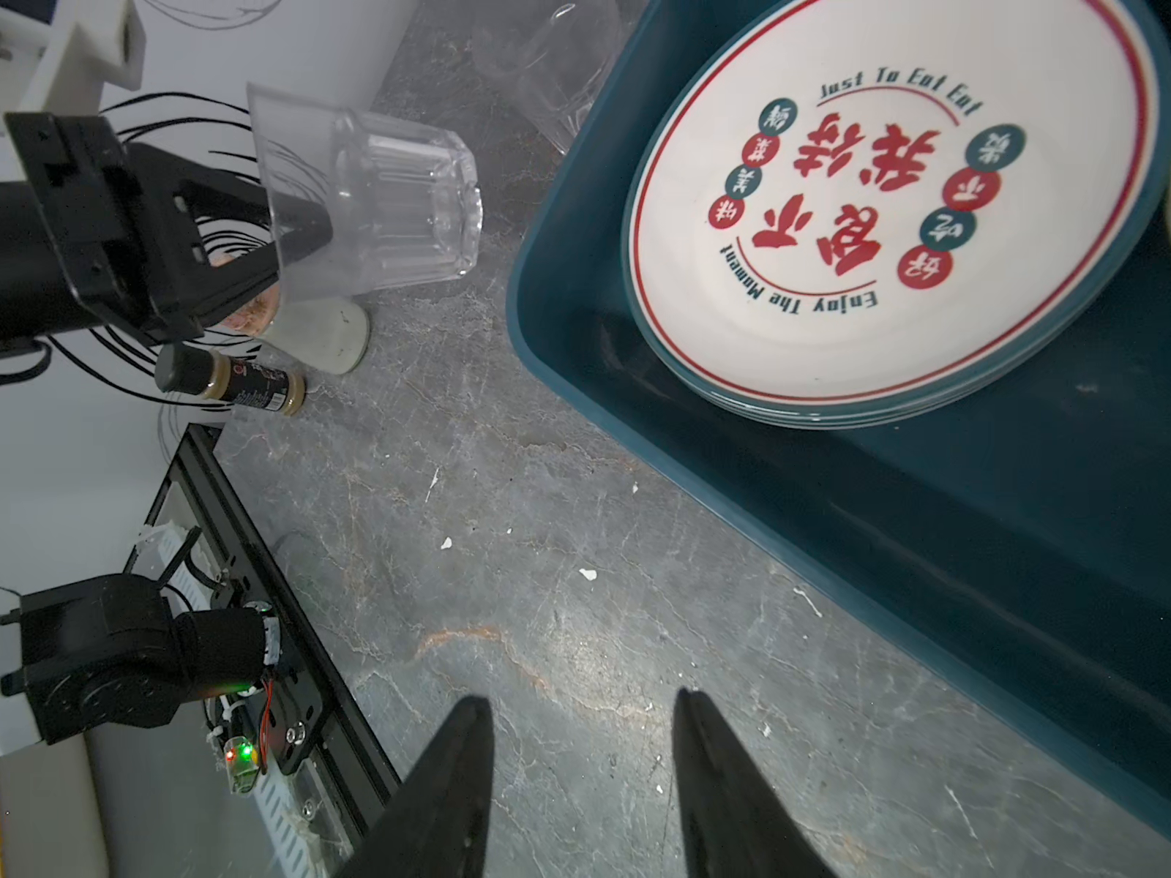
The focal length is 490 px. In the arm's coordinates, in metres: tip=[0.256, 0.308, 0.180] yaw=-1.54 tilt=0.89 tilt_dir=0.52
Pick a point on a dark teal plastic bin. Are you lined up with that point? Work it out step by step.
Dark teal plastic bin: pixel (1033, 533)
Going straight down, the gripper lands at: (754, 639)
Error right in the picture ~ 0.109 m
Error up in the picture ~ 0.041 m
Picture right, in the arm's axes = (cos(yaw), sin(yaw)) = (cos(-1.54), sin(-1.54)) = (0.031, -1.000)
Picture up, in the arm's axes = (-sin(yaw), cos(yaw)) = (1.000, 0.031)
Move = error right * picture right + error up * picture up = 0.109 * (0.031, -1.000) + 0.041 * (1.000, 0.031) = (0.044, -0.108) m
New position = tip + move = (0.256, 0.308) + (0.044, -0.108) = (0.300, 0.200) m
Length of the move = sqrt(0.044**2 + (-0.108)**2) = 0.117 m
Lined up (within 0.02 m)? 0.117 >= 0.02, so no
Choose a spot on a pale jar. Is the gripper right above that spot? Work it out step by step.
Pale jar: pixel (327, 335)
Going straight down, the gripper lands at: (754, 639)
Error right in the picture ~ -0.318 m
Error up in the picture ~ 0.216 m
Picture right, in the arm's axes = (cos(yaw), sin(yaw)) = (cos(-1.54), sin(-1.54)) = (0.031, -1.000)
Picture up, in the arm's axes = (-sin(yaw), cos(yaw)) = (1.000, 0.031)
Move = error right * picture right + error up * picture up = -0.318 * (0.031, -1.000) + 0.216 * (1.000, 0.031) = (0.206, 0.325) m
New position = tip + move = (0.256, 0.308) + (0.206, 0.325) = (0.462, 0.633) m
Length of the move = sqrt(0.206**2 + 0.325**2) = 0.385 m
Lined up (within 0.02 m)? 0.385 >= 0.02, so no
